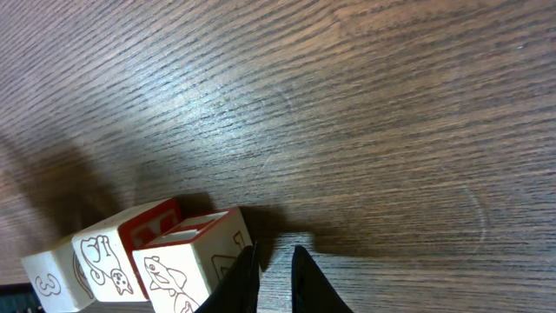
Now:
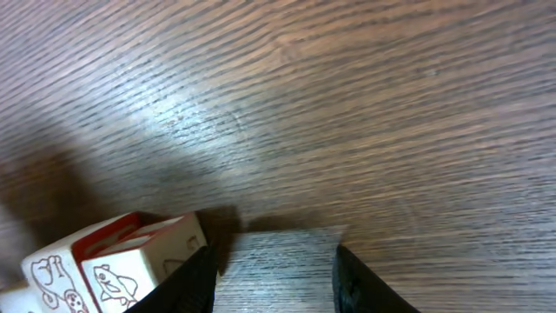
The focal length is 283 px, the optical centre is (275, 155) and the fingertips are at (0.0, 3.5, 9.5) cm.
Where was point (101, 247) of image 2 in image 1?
[146, 232]
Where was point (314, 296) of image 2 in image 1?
[363, 288]
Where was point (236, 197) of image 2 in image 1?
[282, 182]
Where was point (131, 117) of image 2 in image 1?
[177, 98]
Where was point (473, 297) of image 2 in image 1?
[547, 301]
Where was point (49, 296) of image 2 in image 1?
[96, 272]
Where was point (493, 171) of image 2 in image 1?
out of view
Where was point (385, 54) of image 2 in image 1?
[461, 26]
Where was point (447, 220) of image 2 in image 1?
[522, 214]
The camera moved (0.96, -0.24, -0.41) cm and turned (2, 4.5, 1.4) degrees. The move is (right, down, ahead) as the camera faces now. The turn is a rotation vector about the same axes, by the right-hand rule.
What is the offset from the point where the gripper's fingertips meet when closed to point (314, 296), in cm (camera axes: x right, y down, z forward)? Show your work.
Match in image 1: (363, 288)
Lens distortion: small
Corrected for the turn = (363, 288) rotated by (-2, -4.5, -1.4) degrees = (344, 295)
Disparity in x = 344 - 314 = 30 px
Pixels from centre = 344 - 275 = 69 px
Depth = (focal length * move right - pixels from centre * move ahead) / disparity = (283 * 0.96 - 69 * (-0.41)) / 30 = (271.68 - (-28.29)) / 30 = 299.97 / 30 = 10.0 cm
Right of the camera = (x - centre x) * depth / focal length = (314 - 275) * 10.0 / 283 = 1.4 cm
Down from the camera = (y - centre y) * depth / focal length = (296 - 155) * 10.0 / 283 = 5.0 cm
Offset = (right, down, depth) - fingertips = (1.4, 5.0, 10.0) - (0.0, 3.5, 9.5) = (1.4, 1.5, 0.5) cm
Between the fingers? maybe
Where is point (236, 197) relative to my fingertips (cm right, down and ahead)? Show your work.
Match in image 1: (282, 182)
Lens distortion: small
Corrected for the turn = (282, 182) rotated by (-2, -4.5, -1.4) degrees = (261, 192)
Disparity in x = 261 - 236 = 25 px
Pixels from centre = 261 - 275 = -14 px
Depth = (focal length * move right - pixels from centre * move ahead) / disparity = (283 * 0.96 - (-14) * (-0.41)) / 25 = (271.68 - 5.74) / 25 = 265.94 / 25 = 10.6 cm
Right of the camera = (x - centre x) * depth / focal length = (236 - 275) * 10.6 / 283 = -1.5 cm
Down from the camera = (y - centre y) * depth / focal length = (197 - 155) * 10.6 / 283 = 1.6 cm
Offset = (right, down, depth) - fingertips = (-1.5, 1.6, 10.6) - (0.0, 3.5, 9.5) = (-1.5, -1.9, 1.1) cm
Between the fingers? no
